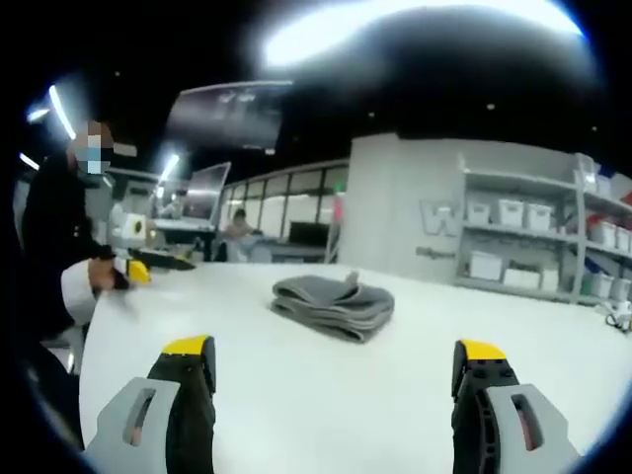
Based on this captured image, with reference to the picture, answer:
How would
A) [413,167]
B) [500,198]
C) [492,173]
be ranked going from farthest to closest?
[413,167], [500,198], [492,173]

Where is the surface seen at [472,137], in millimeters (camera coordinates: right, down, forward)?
(2017, -1531, 2157)

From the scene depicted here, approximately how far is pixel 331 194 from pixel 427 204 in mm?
2074

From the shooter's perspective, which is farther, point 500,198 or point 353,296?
point 500,198

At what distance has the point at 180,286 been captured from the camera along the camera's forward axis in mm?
367

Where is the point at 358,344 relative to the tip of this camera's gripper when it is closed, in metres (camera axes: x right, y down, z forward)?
(0.031, 0.086, 0.149)

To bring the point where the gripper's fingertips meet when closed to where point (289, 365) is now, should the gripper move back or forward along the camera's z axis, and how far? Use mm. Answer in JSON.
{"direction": "forward", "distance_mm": 74}

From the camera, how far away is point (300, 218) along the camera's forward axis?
4523 millimetres

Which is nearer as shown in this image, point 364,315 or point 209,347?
point 209,347

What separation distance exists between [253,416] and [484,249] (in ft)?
9.32

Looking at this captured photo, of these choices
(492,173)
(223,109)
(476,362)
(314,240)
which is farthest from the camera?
(314,240)

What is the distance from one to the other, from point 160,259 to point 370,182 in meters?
2.97

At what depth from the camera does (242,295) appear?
1.370 ft

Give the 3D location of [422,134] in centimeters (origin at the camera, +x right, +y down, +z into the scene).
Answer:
(138.2, -166.6, 260.1)

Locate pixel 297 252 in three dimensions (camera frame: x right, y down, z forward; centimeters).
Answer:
(-42.7, 8.6, 276.1)

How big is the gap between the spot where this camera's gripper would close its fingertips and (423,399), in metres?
0.13

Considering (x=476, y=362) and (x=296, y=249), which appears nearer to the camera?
(x=476, y=362)

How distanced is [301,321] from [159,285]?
32.2cm

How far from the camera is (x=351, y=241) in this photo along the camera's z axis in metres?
3.06

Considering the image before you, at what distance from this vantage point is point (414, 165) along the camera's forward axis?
2.71 m

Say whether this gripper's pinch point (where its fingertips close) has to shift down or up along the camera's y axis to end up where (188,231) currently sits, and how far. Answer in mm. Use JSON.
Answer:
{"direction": "up", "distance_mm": 105}

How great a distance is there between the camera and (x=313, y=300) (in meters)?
0.33

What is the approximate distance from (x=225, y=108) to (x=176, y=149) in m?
0.28

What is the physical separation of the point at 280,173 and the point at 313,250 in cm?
291.9

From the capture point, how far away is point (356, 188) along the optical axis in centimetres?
305.1

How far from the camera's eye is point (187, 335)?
0.20m

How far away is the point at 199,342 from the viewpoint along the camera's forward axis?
0.08 meters
